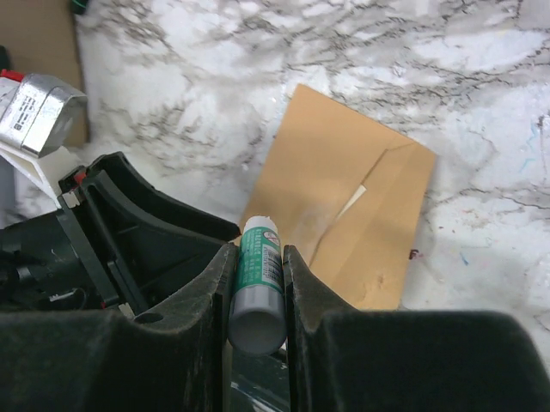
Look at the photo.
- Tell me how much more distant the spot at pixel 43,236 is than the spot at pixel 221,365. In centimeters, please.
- 11.9cm
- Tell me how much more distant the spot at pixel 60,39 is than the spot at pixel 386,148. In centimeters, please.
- 14.4cm
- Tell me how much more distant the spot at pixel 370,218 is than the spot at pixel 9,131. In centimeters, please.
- 8.9cm
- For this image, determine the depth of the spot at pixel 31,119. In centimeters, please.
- 19.0cm
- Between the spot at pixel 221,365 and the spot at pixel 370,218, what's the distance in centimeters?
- 20.6cm
